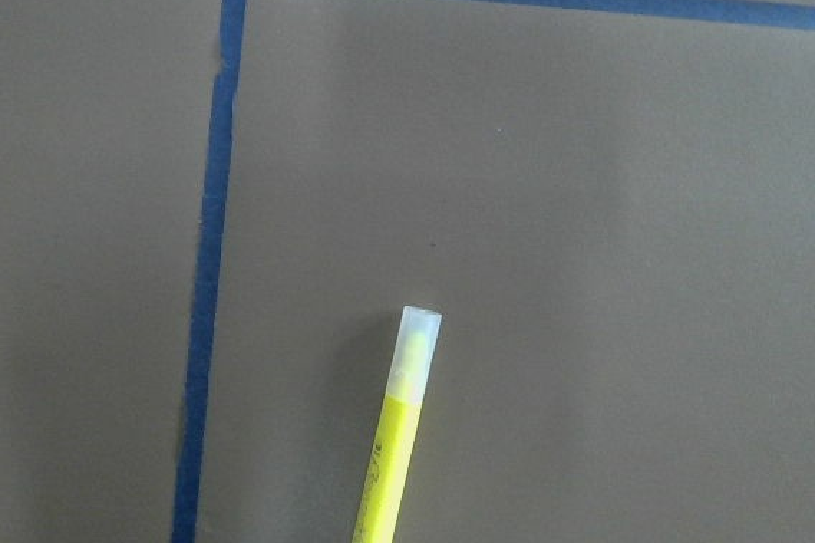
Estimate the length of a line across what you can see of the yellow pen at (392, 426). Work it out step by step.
Actual size ~ 1.5 cm
Endpoints: (379, 423), (415, 432)
Size in pixels = sqrt((415 - 379)**2 + (432 - 423)**2) = 37 px
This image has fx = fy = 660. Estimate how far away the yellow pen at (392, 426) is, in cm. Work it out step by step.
Distance from the camera = focal length * actual size / size in pixels = 660 * 1.5 / 37 = 26.8 cm
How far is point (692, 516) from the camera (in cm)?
27.6
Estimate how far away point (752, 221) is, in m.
0.28
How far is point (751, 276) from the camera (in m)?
0.28
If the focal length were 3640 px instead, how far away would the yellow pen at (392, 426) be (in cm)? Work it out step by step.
Distance from the camera = focal length * actual size / size in pixels = 3640 * 1.5 / 37 = 147.6 cm
